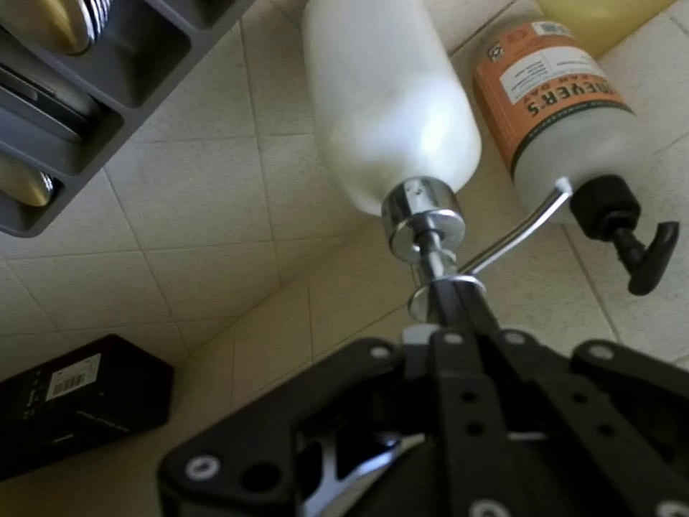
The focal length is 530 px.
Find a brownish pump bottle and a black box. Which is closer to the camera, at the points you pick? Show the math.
Brownish pump bottle: pixel (555, 94), depth ≈ 26.2 cm
Black box: pixel (35, 424), depth ≈ 49.9 cm
Comparison: 26.2 < 49.9
Answer: brownish pump bottle
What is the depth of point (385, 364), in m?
0.116
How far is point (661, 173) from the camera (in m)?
0.282
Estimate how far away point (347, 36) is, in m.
0.228
